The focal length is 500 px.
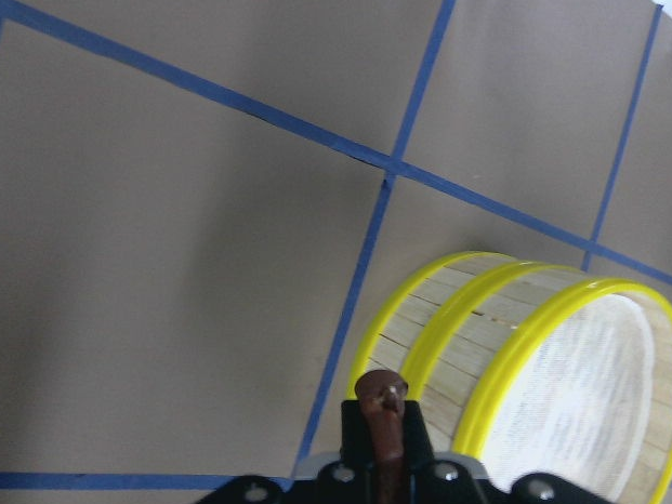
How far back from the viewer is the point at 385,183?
0.36 meters

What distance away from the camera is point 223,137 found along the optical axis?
299mm

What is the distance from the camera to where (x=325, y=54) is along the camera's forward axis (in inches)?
12.61

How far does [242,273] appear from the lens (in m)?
0.32

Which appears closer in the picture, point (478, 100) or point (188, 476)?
point (188, 476)

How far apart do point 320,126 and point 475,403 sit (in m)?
0.19

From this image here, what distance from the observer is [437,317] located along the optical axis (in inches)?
12.86

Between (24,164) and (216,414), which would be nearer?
(24,164)

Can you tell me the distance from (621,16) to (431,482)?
0.49 m

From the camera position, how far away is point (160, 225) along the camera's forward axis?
11.41 inches

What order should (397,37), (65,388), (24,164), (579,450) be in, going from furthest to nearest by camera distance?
(579,450) > (397,37) > (65,388) > (24,164)

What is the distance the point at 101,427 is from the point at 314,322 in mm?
143

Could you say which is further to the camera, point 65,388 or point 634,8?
point 634,8

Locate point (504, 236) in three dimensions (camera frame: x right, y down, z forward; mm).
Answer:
(142, -13, 420)

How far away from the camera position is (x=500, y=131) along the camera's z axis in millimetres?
399

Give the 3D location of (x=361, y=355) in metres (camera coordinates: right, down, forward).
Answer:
(0.019, 0.074, 0.360)

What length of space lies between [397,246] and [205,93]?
16.9 centimetres

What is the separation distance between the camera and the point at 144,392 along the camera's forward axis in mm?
300

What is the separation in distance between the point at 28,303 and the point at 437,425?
0.767ft

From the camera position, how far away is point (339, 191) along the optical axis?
34.0 centimetres

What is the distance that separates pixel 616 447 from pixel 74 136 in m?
0.43

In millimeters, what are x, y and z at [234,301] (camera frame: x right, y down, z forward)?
(-64, 31, 318)

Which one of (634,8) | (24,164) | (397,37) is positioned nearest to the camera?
(24,164)
